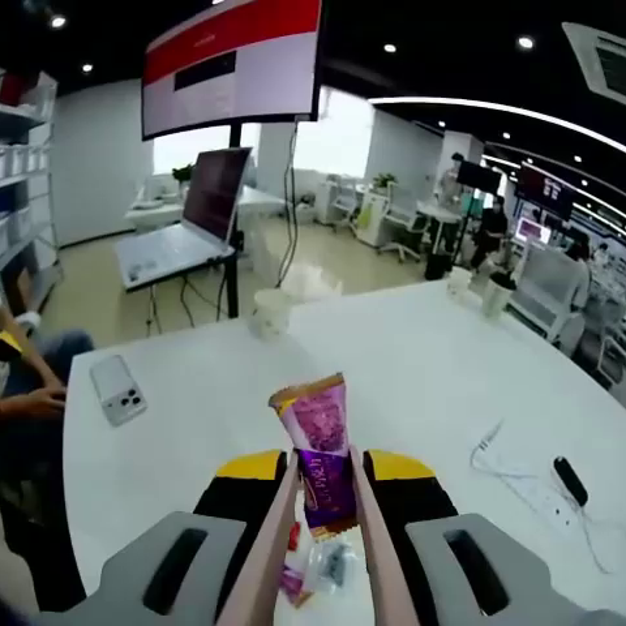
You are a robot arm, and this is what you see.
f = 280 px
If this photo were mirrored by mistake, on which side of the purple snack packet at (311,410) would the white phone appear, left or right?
right

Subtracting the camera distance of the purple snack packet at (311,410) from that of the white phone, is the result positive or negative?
positive

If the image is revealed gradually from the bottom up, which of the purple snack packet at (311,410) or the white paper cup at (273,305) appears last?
the white paper cup

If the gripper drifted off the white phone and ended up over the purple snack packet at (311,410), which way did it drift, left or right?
right

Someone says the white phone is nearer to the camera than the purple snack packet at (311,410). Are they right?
no

